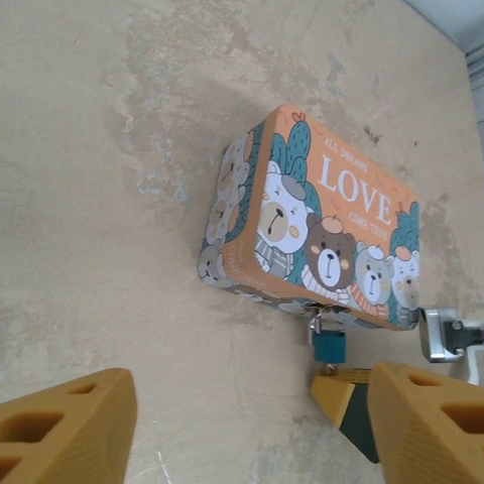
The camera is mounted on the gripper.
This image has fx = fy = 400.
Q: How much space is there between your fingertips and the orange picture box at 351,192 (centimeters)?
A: 23.9 cm.
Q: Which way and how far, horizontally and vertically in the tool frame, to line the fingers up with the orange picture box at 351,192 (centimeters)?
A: Right by 7.6 cm, then down by 2.8 cm.
